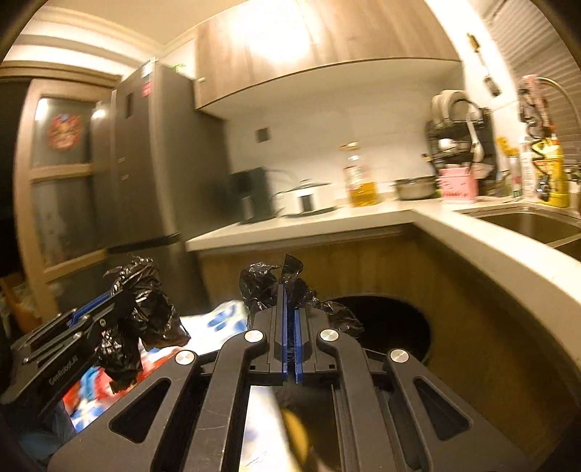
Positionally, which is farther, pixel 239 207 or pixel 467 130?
pixel 239 207

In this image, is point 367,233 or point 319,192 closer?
point 367,233

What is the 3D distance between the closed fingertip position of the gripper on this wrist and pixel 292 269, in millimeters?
33

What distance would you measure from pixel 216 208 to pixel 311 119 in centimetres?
80.6

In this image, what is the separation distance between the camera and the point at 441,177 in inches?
28.43

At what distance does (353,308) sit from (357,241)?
1.534ft

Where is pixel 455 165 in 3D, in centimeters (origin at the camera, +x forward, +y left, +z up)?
(85.2, -83.3, 36.1)

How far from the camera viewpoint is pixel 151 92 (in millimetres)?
760

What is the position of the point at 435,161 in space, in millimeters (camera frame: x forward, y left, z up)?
(1103, -894, 468)

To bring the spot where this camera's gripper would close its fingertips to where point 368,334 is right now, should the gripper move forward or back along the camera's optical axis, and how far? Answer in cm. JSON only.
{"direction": "forward", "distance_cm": 24.5}

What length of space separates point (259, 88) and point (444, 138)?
3.360ft

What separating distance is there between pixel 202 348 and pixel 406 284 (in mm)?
760

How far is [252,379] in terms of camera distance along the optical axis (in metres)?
0.071

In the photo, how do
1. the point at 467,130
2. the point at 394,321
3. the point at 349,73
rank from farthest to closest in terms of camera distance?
1. the point at 349,73
2. the point at 467,130
3. the point at 394,321

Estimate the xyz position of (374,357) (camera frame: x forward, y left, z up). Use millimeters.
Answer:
(75, -34, -47)

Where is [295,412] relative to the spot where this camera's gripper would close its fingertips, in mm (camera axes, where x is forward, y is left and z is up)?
(103, -8, -197)

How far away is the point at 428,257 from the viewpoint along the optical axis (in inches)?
24.75

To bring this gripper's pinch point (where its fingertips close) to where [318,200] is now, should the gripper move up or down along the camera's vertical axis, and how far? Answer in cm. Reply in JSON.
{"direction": "up", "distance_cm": 21.3}

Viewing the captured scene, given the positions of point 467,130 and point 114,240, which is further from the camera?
point 114,240

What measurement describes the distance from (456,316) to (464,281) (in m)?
0.100

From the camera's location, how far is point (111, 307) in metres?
0.120

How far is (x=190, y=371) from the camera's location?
0.061m

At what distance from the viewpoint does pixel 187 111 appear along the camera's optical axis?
103.0cm

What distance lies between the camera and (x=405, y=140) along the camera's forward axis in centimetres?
114.9

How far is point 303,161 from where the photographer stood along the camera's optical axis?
4.406 feet

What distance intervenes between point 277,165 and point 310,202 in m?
0.473

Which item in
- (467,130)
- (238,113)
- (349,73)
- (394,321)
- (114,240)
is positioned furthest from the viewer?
(238,113)
